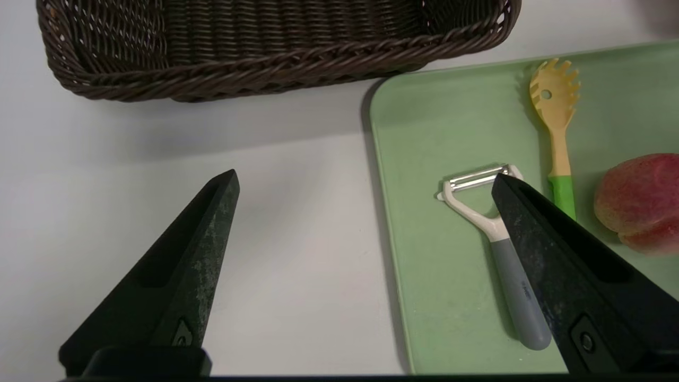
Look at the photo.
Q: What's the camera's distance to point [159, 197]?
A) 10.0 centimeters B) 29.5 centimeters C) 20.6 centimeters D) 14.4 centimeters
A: B
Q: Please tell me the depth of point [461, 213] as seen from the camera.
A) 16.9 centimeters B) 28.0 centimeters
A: B
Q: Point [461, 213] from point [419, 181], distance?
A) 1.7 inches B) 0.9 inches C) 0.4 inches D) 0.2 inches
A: A
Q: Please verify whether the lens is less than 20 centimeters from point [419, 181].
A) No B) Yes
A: A
